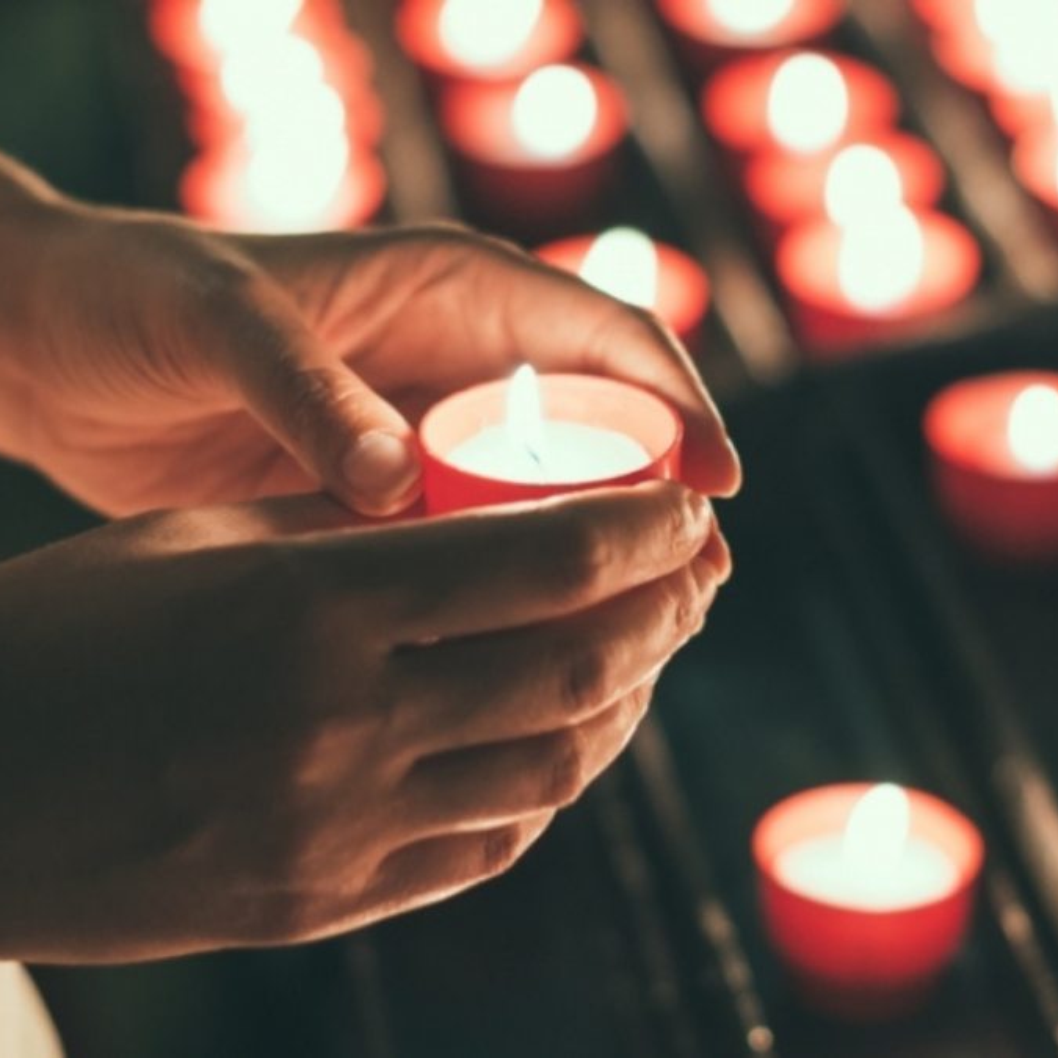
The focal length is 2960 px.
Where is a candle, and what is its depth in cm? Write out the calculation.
Pixel: (543, 439)
Endpoints: (420, 455), (681, 427)
Size in pixels = sqrt((681 - 420)**2 + (455 - 427)**2) = 262 px
Actual size ~ 5.1 cm
Distance from the camera = focal length * actual size / size in pixels = 2960 * 5.1 / 262 = 57.6 cm
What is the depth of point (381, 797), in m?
0.499
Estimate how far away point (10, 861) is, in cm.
48.4
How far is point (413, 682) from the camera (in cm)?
49.6
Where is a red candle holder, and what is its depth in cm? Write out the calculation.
Pixel: (557, 408)
Endpoints: (420, 456), (681, 419)
Size in pixels = sqrt((681 - 420)**2 + (456 - 419)**2) = 264 px
Actual size ~ 5.1 cm
Distance from the camera = focal length * actual size / size in pixels = 2960 * 5.1 / 264 = 57.2 cm
